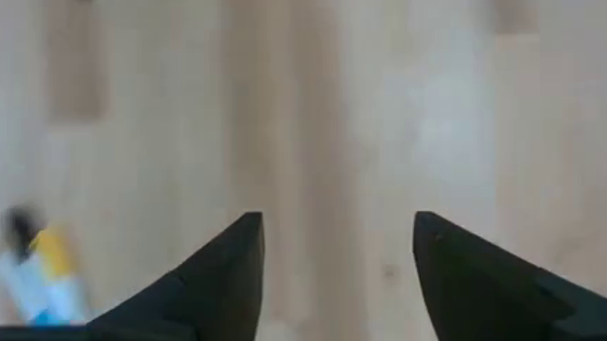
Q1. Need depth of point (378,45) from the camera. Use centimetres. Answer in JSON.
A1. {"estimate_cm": 30.2}

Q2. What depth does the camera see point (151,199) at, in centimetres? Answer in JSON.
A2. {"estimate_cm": 31.6}

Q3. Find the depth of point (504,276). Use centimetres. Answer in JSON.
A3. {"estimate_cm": 7.3}

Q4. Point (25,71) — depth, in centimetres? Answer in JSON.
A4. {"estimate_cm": 32.1}

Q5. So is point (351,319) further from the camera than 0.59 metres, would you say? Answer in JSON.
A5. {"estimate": false}

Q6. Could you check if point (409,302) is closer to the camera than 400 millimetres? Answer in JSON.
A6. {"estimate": true}

